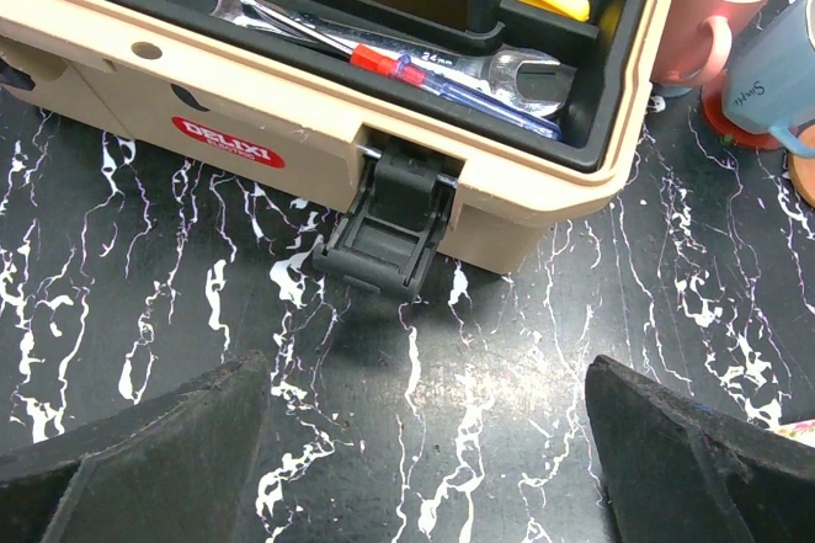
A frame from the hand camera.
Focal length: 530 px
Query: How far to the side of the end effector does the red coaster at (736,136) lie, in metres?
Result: Right by 0.260 m
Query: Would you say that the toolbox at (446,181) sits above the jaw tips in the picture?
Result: Yes
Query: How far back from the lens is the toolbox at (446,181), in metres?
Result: Approx. 0.251 m
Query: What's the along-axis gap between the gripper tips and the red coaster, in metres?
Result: Approx. 0.315 m
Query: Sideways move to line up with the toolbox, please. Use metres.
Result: Right by 0.008 m
